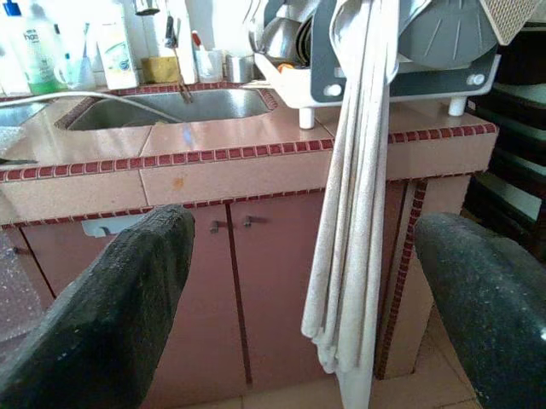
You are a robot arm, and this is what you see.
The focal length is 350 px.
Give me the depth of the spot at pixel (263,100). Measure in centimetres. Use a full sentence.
From the viewpoint of this photo, the spot at pixel (263,100) is 78.0 centimetres away.

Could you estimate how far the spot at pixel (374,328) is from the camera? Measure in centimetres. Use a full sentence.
Along the camera's viewing axis, the spot at pixel (374,328) is 62.9 centimetres out.

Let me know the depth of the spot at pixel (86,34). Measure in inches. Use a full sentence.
The depth of the spot at pixel (86,34) is 32.8 inches.

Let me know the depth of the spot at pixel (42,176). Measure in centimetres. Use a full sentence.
The distance between the lens and the spot at pixel (42,176) is 46.6 centimetres.

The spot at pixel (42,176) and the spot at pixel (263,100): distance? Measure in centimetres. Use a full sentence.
The spot at pixel (42,176) and the spot at pixel (263,100) are 46.9 centimetres apart.

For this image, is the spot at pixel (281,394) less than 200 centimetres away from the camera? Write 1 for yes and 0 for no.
1

